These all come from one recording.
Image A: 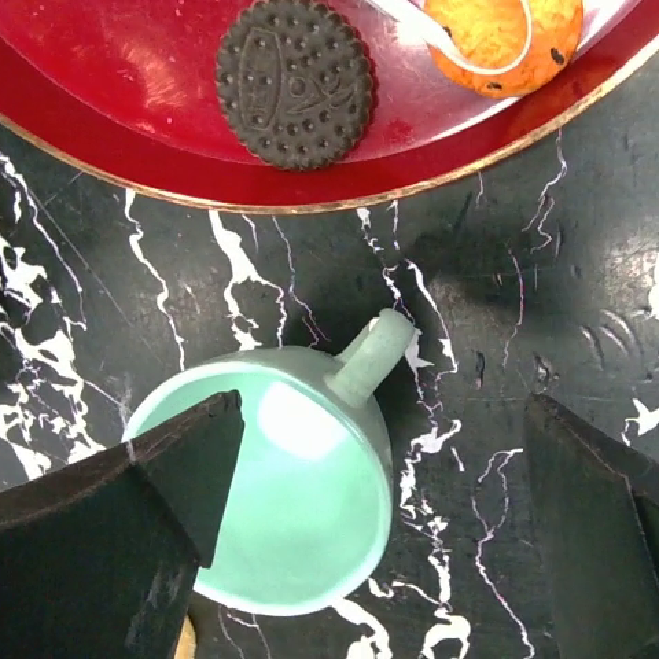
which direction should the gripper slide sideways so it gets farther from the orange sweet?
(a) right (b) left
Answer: b
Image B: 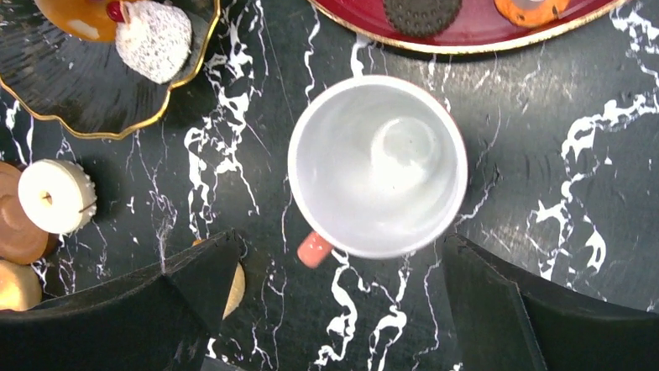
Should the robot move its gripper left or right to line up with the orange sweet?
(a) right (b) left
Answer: b
